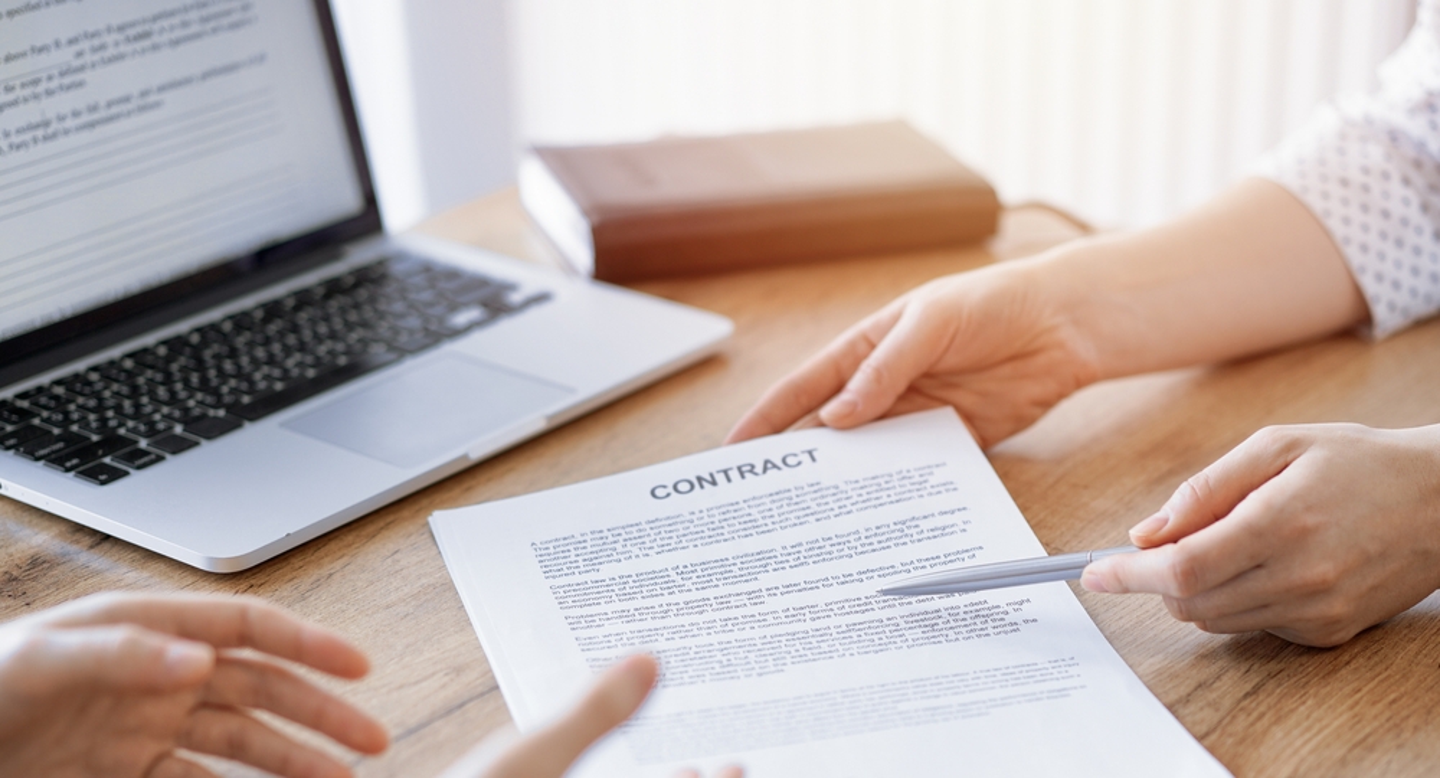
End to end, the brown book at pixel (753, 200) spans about 22.6 centimetres.
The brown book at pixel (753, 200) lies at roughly 85.7 centimetres from the camera.
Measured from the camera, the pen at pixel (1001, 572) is 57.4 centimetres away.
